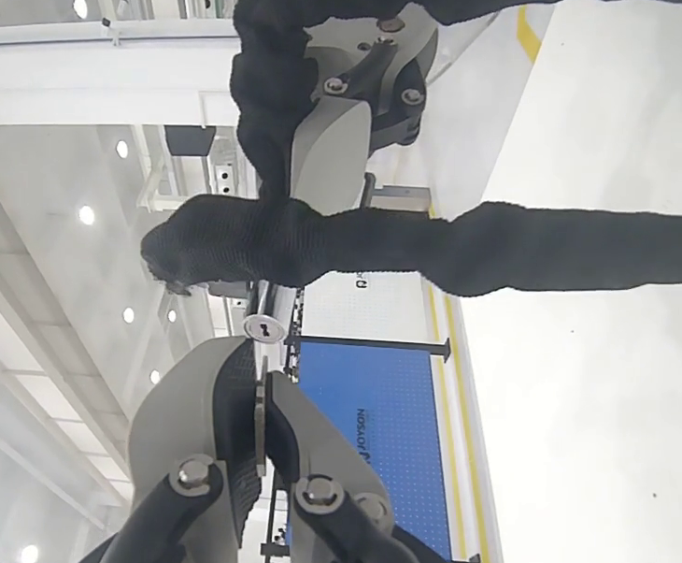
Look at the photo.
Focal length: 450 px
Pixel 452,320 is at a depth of 126 in.
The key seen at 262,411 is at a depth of 4 in.
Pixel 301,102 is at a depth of 7 in.
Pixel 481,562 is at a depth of 88 in.
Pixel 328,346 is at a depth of 124 in.
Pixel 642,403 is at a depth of 14 in.
